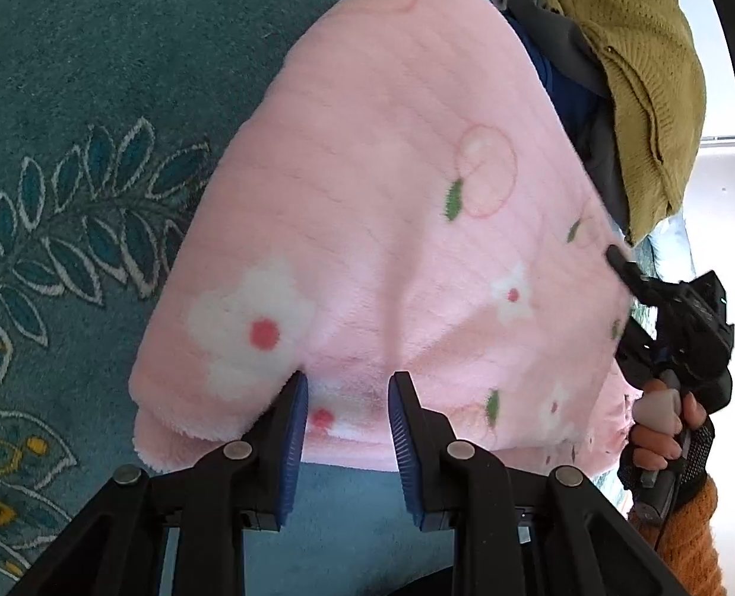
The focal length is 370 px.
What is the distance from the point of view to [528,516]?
0.07 m

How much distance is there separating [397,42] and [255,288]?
0.318 feet

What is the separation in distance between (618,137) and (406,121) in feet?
1.14

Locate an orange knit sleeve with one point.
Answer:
(697,541)

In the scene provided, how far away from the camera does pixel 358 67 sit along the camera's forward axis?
0.10 m

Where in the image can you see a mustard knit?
(636, 60)

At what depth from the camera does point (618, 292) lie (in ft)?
0.78

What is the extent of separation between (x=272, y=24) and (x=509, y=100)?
0.370 feet

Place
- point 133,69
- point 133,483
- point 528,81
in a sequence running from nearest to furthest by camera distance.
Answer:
point 133,483 → point 133,69 → point 528,81

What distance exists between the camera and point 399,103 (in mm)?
110

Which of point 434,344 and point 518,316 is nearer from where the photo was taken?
point 434,344

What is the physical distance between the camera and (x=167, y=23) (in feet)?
0.33

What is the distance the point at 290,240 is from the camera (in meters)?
0.10

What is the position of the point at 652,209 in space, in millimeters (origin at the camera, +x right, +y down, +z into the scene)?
(385, -114, 370)

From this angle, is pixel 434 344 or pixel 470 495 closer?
pixel 470 495

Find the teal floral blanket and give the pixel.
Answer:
(49,76)

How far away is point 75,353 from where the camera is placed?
0.09 m

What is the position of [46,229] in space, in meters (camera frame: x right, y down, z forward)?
(-0.103, -0.022, 0.082)

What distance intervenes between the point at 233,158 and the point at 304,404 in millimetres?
76

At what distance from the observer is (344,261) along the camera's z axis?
11.1cm
